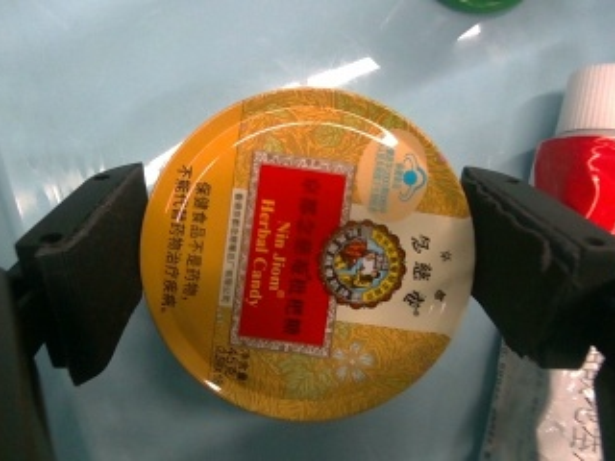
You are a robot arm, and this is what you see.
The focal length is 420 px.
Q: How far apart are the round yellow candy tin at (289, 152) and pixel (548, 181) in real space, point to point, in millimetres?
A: Approx. 70 mm
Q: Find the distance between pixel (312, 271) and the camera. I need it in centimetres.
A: Approx. 7.9 cm
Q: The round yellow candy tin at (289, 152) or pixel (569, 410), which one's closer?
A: The round yellow candy tin at (289, 152)
